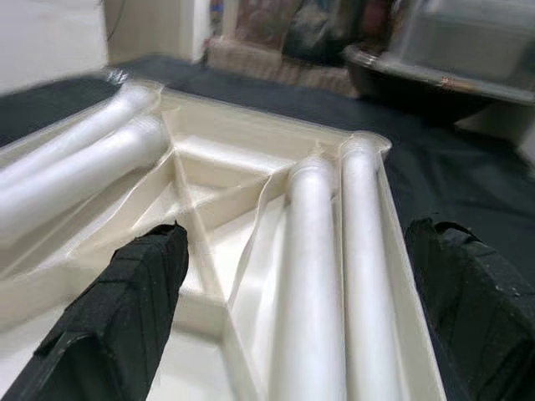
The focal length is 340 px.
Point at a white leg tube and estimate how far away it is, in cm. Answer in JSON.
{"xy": [372, 355], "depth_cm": 15.6}
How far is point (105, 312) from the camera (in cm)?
6.2
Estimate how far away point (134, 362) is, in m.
0.069
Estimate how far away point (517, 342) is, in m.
0.061
